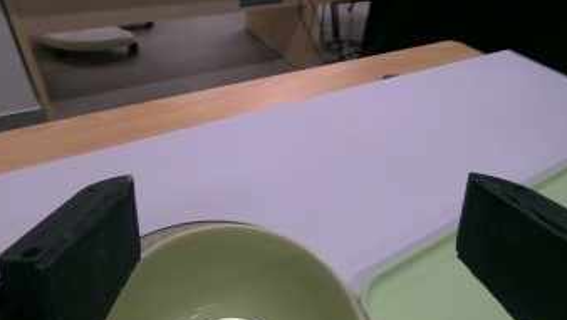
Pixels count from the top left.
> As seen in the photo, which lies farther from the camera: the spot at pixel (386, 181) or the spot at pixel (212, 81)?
spot at pixel (212, 81)
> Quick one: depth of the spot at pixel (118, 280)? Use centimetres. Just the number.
7.9
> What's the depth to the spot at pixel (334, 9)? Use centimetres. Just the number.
203.4
